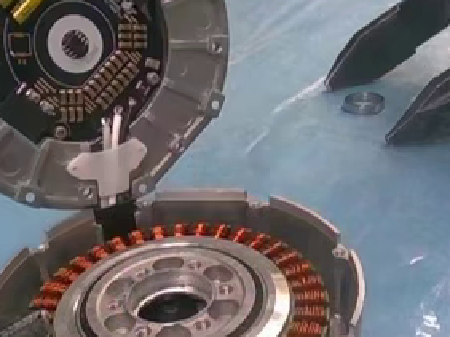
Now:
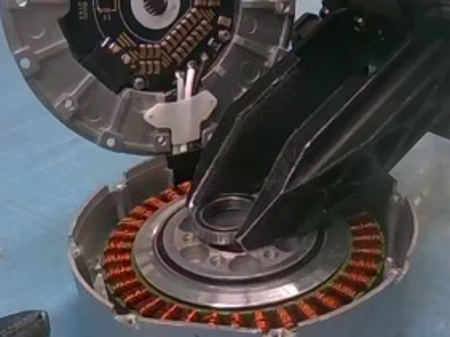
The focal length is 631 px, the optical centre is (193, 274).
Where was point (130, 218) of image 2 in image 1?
[53, 281]
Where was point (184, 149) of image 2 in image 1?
[113, 202]
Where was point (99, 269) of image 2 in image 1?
out of view
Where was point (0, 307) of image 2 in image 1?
out of view
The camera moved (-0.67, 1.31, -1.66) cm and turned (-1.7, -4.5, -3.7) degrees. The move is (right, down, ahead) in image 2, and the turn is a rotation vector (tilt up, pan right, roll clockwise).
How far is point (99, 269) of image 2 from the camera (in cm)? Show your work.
Same point in image 1: out of view, so can't triangulate
Depth by eye ~ 17.8 cm
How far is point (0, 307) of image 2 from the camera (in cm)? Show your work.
Same point in image 1: out of view, so can't triangulate
Depth by eye ~ 20.4 cm
